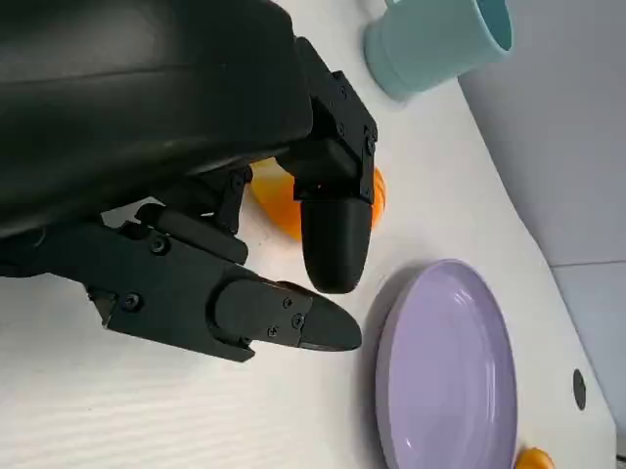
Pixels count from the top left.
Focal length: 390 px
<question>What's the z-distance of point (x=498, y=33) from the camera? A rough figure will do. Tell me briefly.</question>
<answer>In this image, the depth of point (x=498, y=33) is roughly 0.31 m.</answer>
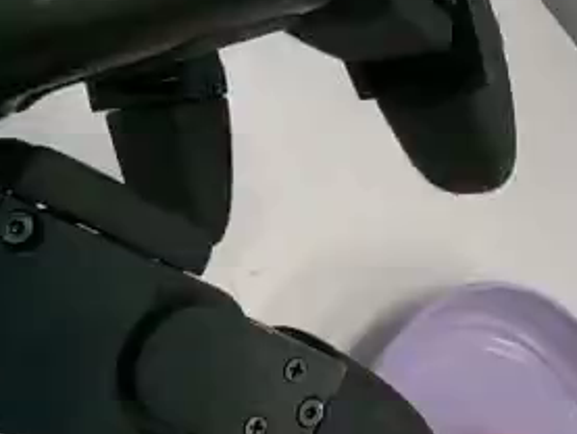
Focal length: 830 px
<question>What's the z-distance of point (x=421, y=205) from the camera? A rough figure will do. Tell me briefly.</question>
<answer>In this image, the depth of point (x=421, y=205) is roughly 0.35 m.</answer>
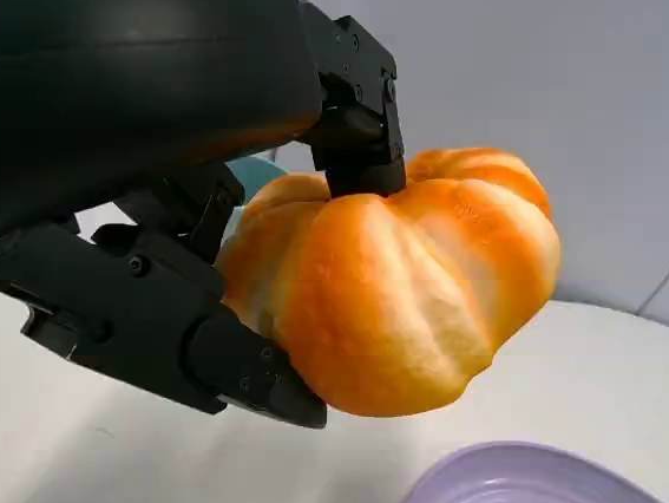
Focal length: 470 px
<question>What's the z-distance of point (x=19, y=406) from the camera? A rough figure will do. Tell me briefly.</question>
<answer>In this image, the depth of point (x=19, y=406) is roughly 0.23 m.</answer>
